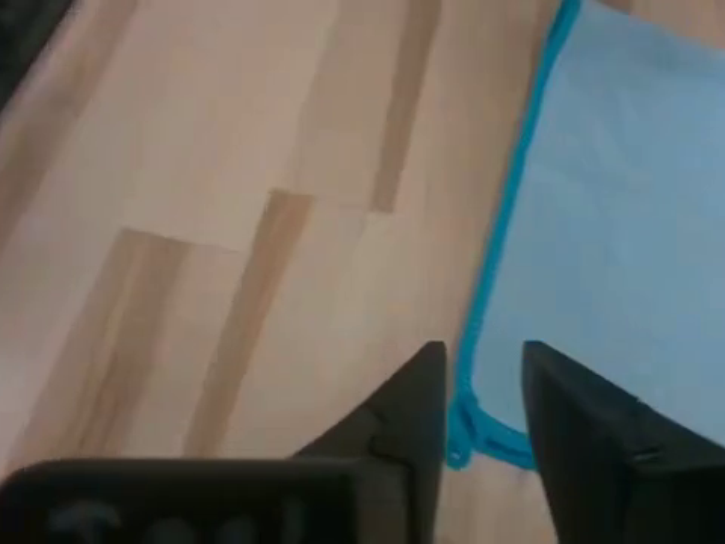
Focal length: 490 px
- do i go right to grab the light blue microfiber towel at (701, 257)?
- Yes.
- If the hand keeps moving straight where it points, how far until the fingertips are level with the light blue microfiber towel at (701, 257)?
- 80mm forward.
